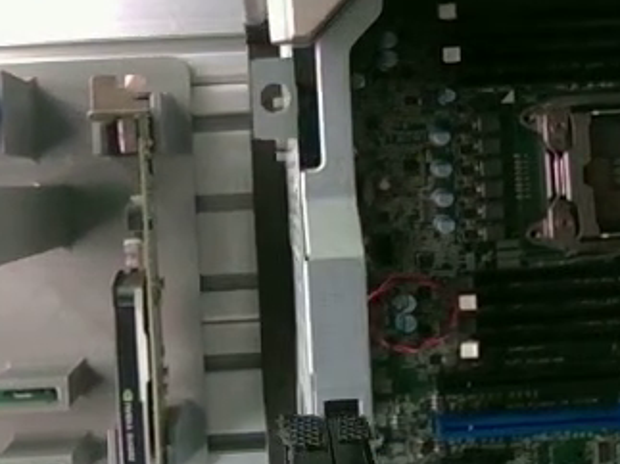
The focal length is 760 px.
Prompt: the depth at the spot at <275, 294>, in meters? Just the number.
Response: 0.37

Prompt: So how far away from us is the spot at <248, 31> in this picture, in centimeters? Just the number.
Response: 33

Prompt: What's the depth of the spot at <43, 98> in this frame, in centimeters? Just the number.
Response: 36

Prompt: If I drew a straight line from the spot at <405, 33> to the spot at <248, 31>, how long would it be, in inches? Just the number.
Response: 3

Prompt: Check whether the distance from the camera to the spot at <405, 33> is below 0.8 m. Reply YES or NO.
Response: YES

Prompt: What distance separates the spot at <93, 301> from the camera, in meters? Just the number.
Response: 0.37

